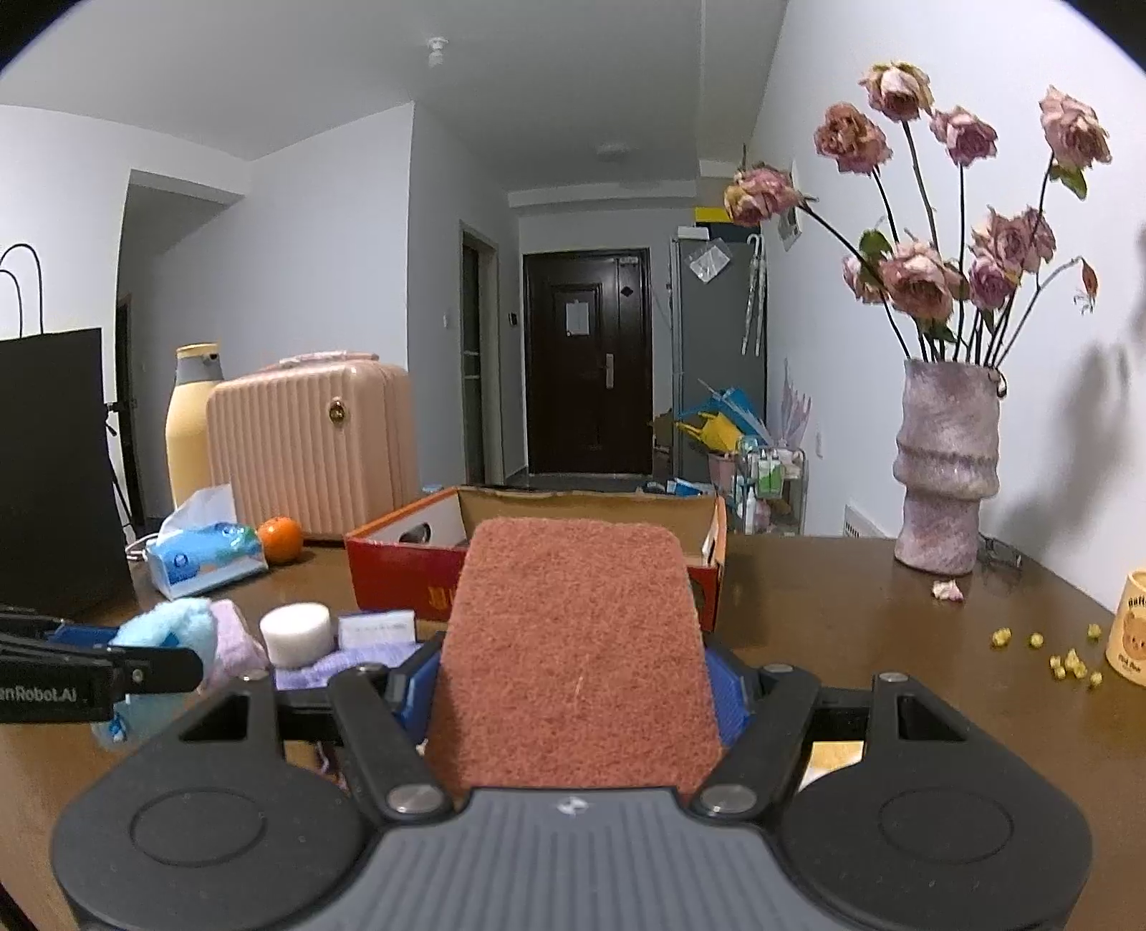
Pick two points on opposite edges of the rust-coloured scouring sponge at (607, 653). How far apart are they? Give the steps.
Real size ≈ 6.3 cm
Opposite edges: (441, 657), (706, 652)
Size in pixels = √((706 - 441)² + (657 - 652)²) = 265 px
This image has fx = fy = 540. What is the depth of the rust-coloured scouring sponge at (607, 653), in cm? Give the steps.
Distance = focal length · real size / size in pixels = 540 · 6.3 / 265 = 12.8 cm
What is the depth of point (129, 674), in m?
0.13
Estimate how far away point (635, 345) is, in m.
4.66
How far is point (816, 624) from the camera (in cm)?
42.2
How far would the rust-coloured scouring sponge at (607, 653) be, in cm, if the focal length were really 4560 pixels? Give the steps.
Distance = focal length · real size / size in pixels = 4560 · 6.3 / 265 = 108.4 cm
